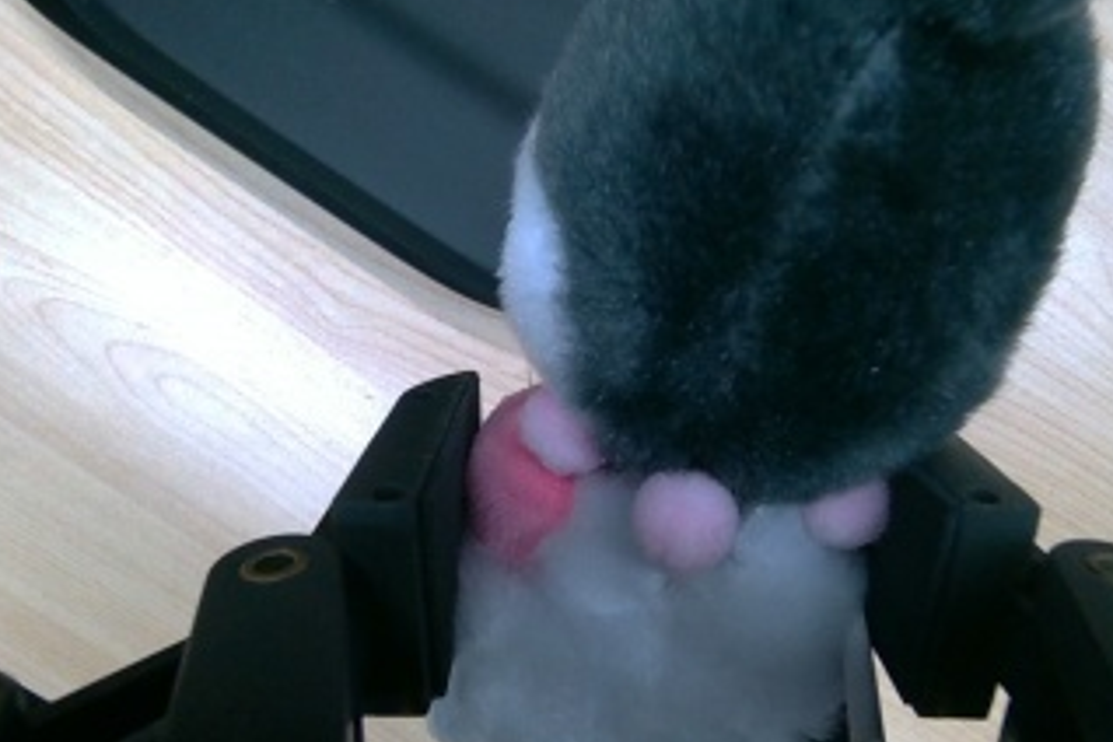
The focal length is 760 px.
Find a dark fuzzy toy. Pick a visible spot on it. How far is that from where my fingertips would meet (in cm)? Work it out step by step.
Where the fingertips would meet: at (646, 450), depth ≈ 11.2 cm
Dark fuzzy toy: at (817, 141), depth ≈ 6.2 cm
Forward = object depth − fingertip depth = 6.2 − 11.2 = -5.0 cm
Right of the fingertips ≈ 1.0 cm
Down from the fingertips ≈ -2.8 cm
Distance = √(forward² + right² + down²) = √((-5.0)² + 1.0² + (-2.8)²) = 5.8 cm
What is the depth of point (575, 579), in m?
0.087
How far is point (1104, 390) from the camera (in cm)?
27.4
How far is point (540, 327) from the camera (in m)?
0.075
